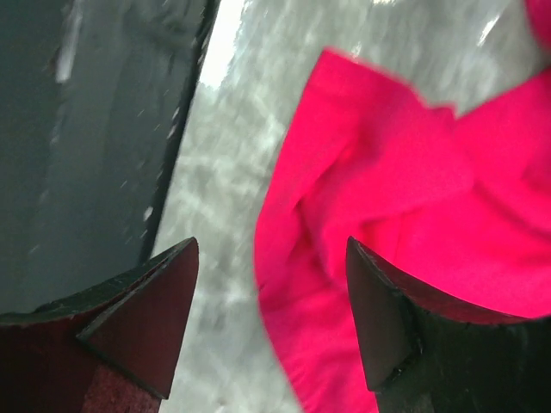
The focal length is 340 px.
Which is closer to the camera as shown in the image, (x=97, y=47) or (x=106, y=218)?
(x=97, y=47)

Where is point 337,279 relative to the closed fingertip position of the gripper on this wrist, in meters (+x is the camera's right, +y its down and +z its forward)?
(0.039, 0.028, 0.061)

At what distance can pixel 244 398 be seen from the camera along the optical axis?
0.241m

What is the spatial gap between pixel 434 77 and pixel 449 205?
0.261ft

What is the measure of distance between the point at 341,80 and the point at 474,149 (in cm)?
9.4

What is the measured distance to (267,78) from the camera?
19.8cm

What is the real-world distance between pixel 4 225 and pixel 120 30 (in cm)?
13.5

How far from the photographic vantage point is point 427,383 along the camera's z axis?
0.216ft

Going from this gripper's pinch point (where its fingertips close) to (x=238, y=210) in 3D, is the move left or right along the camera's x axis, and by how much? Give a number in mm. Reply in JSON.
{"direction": "left", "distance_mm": 22}

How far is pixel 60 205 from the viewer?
0.663ft

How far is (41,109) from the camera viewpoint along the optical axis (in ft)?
0.622

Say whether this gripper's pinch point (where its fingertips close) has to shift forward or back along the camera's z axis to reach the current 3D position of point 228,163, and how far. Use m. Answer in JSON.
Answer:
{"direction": "forward", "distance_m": 0.057}

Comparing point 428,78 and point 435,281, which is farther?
point 435,281

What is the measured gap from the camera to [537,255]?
22.5cm

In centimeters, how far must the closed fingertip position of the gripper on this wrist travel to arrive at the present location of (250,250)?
7.2

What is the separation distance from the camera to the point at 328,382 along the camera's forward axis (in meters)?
0.242

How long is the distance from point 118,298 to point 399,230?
176mm

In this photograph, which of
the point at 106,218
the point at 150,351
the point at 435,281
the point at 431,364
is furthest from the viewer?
the point at 435,281

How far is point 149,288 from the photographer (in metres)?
0.095

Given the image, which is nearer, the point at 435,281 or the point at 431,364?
the point at 431,364

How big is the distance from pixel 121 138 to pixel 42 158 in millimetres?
47

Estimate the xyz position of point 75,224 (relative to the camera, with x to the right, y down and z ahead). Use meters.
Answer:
(-0.126, 0.012, 0.205)

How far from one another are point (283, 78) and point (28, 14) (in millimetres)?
140

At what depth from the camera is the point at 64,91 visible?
0.618 ft

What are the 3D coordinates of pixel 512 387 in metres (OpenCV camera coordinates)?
(0.031, 0.025, 0.045)

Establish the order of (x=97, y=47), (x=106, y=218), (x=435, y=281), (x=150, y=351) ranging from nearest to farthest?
(x=150, y=351) → (x=97, y=47) → (x=106, y=218) → (x=435, y=281)

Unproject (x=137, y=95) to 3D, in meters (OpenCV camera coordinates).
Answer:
(-0.083, -0.063, 0.192)
